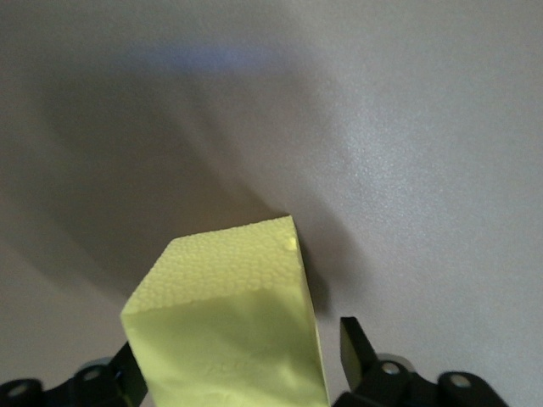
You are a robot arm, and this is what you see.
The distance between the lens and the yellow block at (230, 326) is 10.1 centimetres.
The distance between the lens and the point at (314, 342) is 10.5 centimetres.
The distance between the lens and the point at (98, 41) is 13.3 centimetres.
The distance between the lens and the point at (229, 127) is 14.2 centimetres.
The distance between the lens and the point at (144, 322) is 10.0 centimetres.
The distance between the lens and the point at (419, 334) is 17.0 centimetres.
